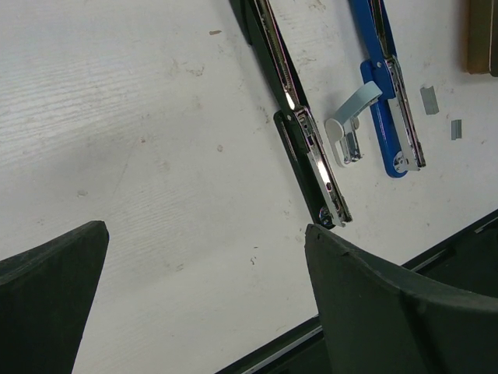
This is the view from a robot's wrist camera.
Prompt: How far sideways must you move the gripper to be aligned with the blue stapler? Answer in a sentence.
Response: The lateral move that lines the hand up with the blue stapler is 23 cm right.

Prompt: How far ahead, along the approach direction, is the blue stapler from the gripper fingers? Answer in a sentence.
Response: The forward offset of the blue stapler from the gripper's fingertips along the approach axis is 22 cm.

